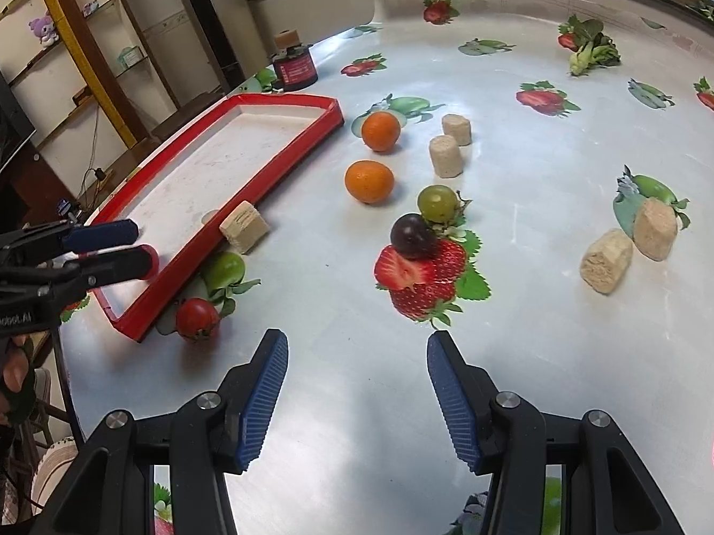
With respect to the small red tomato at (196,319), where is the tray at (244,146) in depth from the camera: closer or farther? farther
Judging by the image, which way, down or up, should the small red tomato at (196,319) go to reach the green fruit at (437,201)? up
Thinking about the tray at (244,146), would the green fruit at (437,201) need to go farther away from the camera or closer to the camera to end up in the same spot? farther
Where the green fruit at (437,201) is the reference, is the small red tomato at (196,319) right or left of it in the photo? left
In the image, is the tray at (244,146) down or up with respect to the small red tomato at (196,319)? up
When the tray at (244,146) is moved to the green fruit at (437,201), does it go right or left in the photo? right
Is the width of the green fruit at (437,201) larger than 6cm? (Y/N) N
